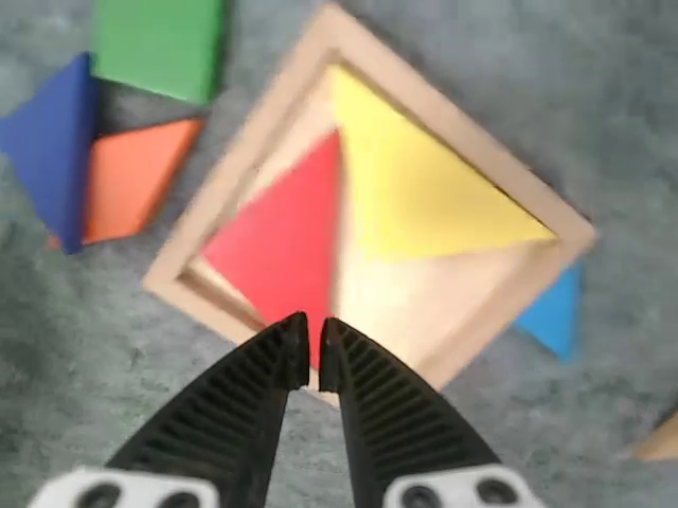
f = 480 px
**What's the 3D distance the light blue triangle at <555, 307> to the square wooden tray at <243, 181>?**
12.9 cm.

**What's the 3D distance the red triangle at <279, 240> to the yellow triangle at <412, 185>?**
5.4 cm.

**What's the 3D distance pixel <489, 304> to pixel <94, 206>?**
15.3 cm.

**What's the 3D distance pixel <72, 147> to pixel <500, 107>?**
14.5 cm.

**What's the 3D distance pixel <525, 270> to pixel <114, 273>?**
16.3 cm.

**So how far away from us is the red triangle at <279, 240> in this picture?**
18.2 cm.

